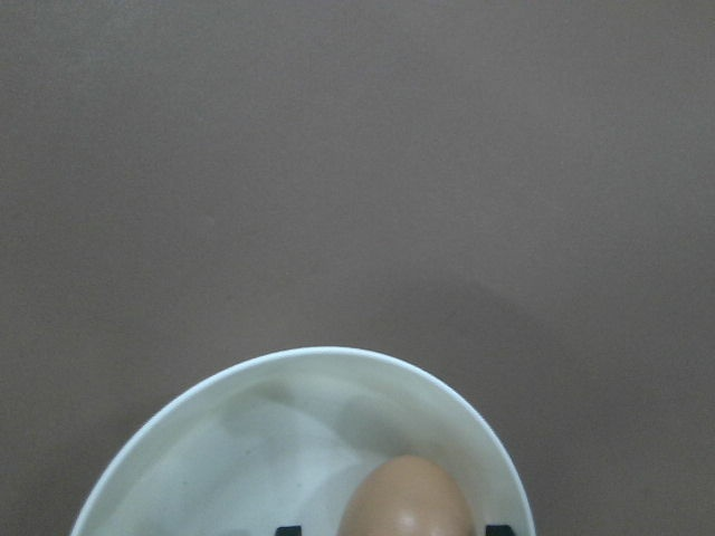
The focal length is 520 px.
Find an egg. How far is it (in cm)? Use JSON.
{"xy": [406, 498], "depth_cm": 14.5}
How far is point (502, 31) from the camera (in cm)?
21.3
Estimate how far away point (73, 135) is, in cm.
16.9
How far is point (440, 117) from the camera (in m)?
0.202
